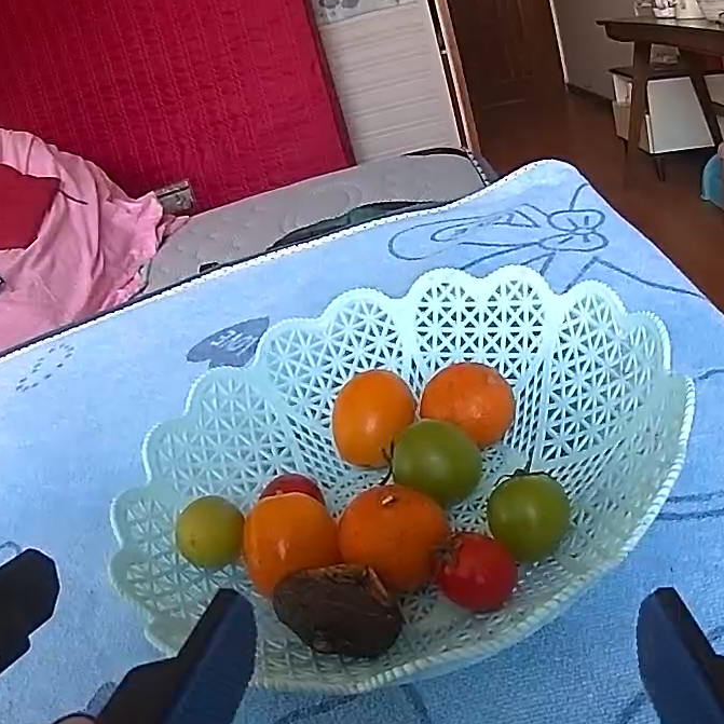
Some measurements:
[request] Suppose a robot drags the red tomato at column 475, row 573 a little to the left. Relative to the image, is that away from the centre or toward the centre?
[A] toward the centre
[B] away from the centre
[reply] [A]
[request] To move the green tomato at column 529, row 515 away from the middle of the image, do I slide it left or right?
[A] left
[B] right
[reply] [B]
